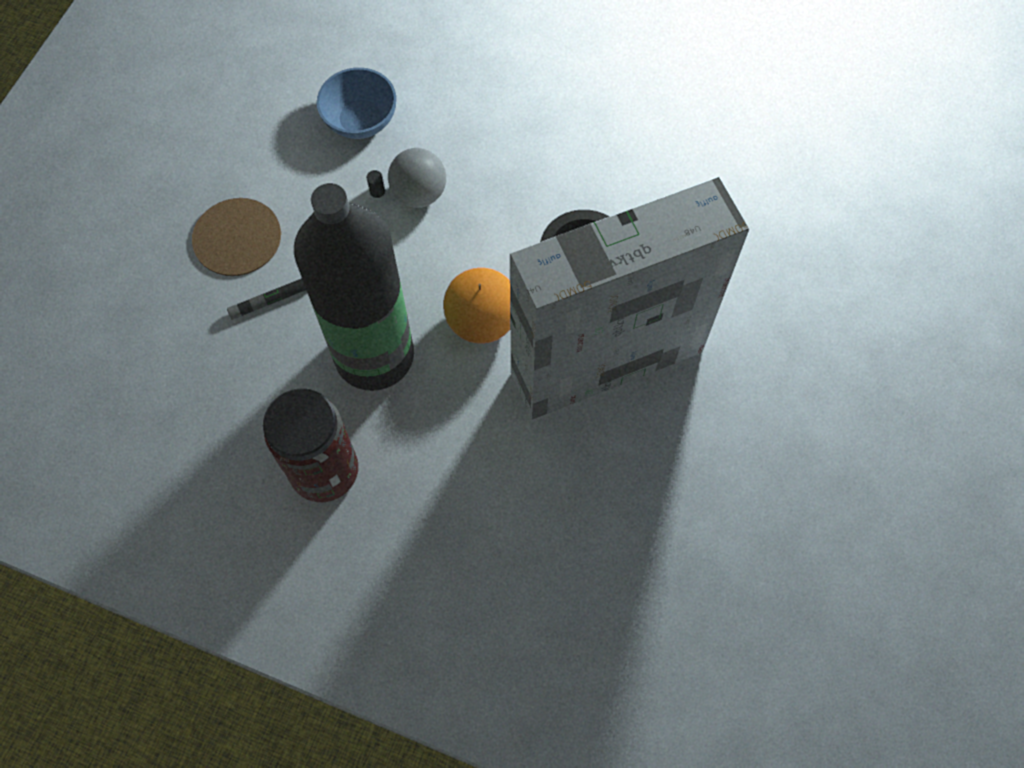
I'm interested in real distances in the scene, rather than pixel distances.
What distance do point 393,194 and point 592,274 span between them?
1.255ft

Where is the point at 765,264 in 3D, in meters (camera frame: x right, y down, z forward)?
(0.286, -0.135, 1.228)

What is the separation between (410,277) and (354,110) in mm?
236

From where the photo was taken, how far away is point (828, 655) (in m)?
1.061

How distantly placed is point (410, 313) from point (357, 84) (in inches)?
12.07

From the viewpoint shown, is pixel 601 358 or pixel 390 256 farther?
pixel 601 358

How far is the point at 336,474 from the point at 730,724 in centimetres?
44.7

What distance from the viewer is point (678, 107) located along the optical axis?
1312 millimetres

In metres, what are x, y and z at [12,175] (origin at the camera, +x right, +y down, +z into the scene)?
(-0.585, -0.244, 1.277)

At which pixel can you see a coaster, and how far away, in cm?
[236, 236], 124.0 cm

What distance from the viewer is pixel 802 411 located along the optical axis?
1.160m

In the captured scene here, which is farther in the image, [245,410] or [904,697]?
[245,410]

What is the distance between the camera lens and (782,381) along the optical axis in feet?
3.849

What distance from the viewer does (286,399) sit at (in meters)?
1.011

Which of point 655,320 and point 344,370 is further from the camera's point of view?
point 344,370

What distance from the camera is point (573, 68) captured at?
4.378 feet

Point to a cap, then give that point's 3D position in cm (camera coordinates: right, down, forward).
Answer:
(375, 183), at (-15.5, -22.7, 123.6)

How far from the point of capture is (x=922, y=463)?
1.137 meters

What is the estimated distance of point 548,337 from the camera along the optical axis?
97.9 centimetres
